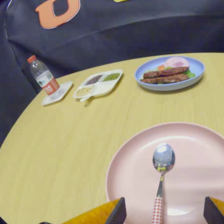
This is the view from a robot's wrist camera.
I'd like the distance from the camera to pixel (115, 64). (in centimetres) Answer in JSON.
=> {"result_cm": 66}
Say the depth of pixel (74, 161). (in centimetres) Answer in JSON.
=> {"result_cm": 29}
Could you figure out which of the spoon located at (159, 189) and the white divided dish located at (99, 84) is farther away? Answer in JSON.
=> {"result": "white divided dish"}
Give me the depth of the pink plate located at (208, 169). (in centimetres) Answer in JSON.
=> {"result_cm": 17}
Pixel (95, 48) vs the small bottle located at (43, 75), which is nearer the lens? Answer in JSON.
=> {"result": "small bottle located at (43, 75)"}
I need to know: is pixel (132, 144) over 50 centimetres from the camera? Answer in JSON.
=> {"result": false}
